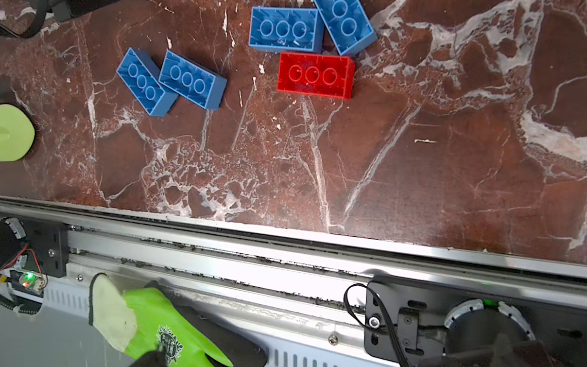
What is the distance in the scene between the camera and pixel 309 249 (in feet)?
1.082

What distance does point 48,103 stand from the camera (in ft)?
1.511

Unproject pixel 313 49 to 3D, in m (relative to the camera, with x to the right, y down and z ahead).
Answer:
(0.018, -0.106, 0.277)

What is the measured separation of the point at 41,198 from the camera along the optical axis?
1.605 feet

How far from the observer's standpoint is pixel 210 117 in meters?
0.357

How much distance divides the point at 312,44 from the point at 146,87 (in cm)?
18.8

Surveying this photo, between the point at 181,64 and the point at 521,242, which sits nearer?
the point at 521,242

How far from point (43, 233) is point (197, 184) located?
26.0cm

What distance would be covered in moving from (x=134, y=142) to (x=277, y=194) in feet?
0.632

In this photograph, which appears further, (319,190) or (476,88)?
(319,190)

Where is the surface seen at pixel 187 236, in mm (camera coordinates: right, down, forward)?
(-118, 57, 387)

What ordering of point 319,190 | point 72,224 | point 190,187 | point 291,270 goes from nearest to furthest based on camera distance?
point 319,190 → point 291,270 → point 190,187 → point 72,224

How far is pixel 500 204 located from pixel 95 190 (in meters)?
0.457

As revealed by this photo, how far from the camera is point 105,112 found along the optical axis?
41.9cm

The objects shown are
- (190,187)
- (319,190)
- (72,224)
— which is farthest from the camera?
(72,224)

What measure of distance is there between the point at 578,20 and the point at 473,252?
17.7 cm

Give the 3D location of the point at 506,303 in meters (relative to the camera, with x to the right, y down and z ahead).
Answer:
(0.165, 0.087, 0.241)

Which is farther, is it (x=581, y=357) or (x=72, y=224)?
(x=72, y=224)

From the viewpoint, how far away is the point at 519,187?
0.242 metres

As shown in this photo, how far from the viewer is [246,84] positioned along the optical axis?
0.334 meters

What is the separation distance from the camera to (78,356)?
0.491 m

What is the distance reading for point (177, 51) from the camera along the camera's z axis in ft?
1.197

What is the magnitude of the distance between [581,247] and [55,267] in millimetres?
593
